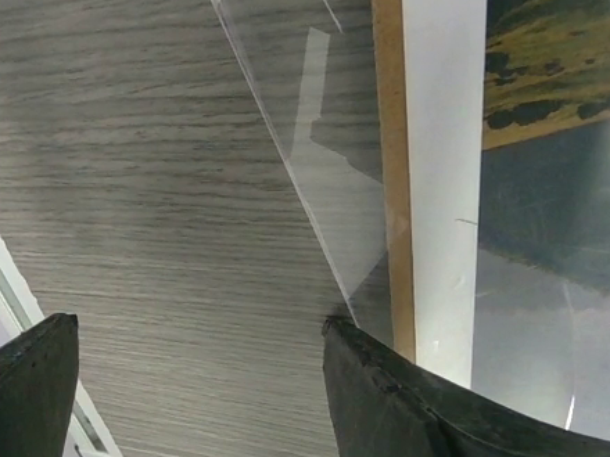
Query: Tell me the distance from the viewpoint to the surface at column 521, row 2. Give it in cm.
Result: 9.6 cm
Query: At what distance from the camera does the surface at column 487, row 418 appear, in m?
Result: 0.088 m
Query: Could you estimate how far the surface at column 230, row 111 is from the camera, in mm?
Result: 120 mm
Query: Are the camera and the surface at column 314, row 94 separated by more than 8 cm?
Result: yes
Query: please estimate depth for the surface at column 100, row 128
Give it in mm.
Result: 132 mm
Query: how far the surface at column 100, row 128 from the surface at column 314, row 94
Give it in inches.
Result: 2.0 in
